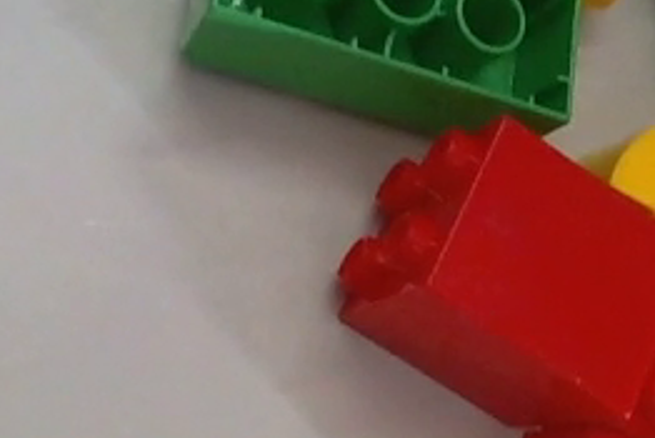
Suppose you trimmed away the right half of the picture. Would most of the red block located at (x=516, y=276) remain?
Answer: No.
If I poke the red block located at (x=516, y=276) on its right side, will it slide toward the centre of the photo?
Answer: Yes.
